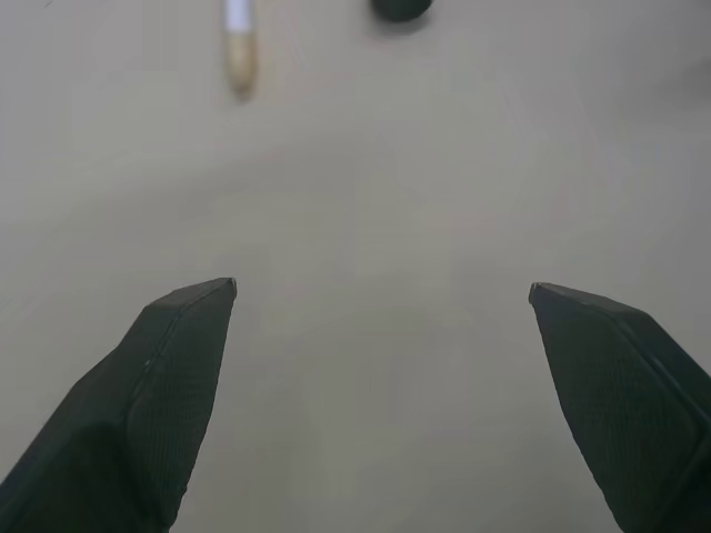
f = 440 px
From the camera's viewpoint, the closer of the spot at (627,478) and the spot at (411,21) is the spot at (627,478).
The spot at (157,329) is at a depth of 6.8 cm.
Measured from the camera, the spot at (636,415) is 6.5 cm away.
